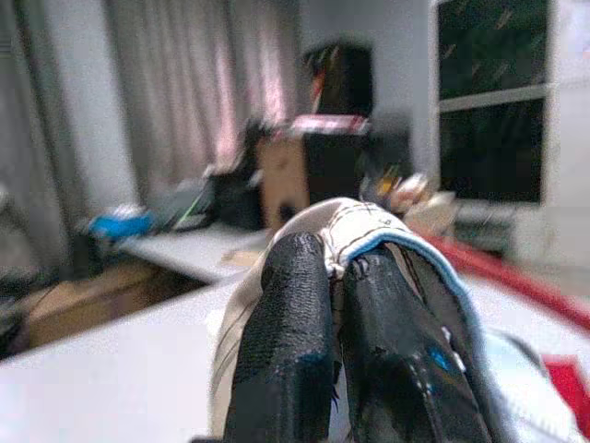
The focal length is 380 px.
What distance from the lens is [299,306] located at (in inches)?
2.58

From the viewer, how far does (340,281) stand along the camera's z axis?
0.081 metres

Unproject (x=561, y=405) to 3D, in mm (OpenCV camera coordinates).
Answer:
(86, 61, 124)

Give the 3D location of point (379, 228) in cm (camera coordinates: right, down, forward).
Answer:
(1.9, 0.2, 9.2)

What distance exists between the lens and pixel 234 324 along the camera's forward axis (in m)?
0.120

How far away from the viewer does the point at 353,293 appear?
0.074 metres

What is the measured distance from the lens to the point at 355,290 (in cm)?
7.3

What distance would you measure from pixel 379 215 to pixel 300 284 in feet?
0.126

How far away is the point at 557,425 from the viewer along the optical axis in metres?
0.113

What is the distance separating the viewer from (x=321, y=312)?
0.065m

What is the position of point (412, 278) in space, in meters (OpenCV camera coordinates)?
(0.029, 0.015, 0.098)

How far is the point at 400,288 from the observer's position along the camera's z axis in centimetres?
7.1

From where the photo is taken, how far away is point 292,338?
6.1cm
